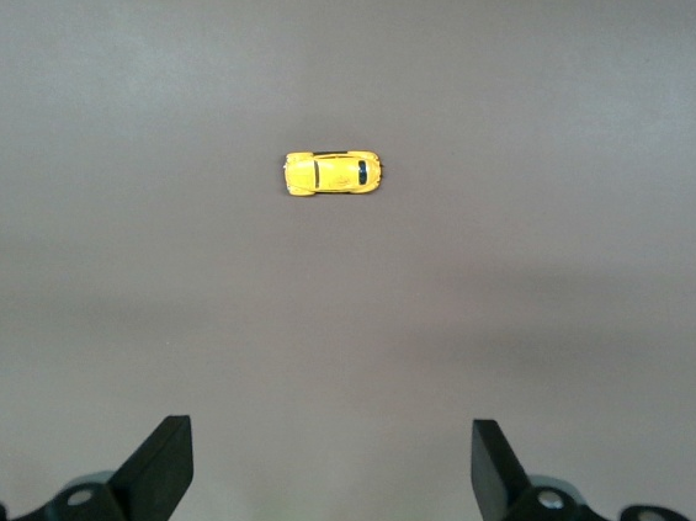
Moving straight along its axis, the tool tip reaches the level of the yellow car near (352, 173) after 14.4 inches.
